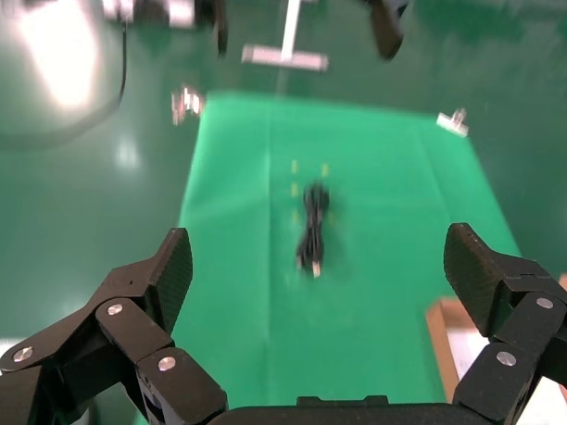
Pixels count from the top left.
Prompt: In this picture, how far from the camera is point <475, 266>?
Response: approx. 125 mm

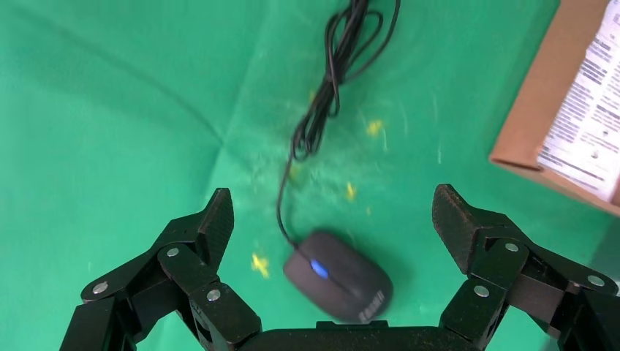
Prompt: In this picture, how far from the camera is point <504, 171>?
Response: approx. 311 mm

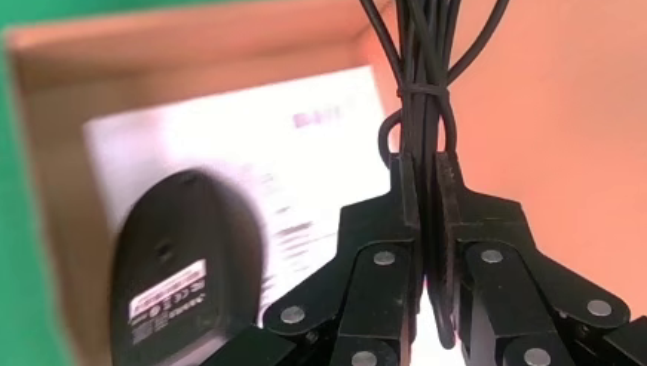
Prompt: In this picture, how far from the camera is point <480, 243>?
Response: approx. 118 mm

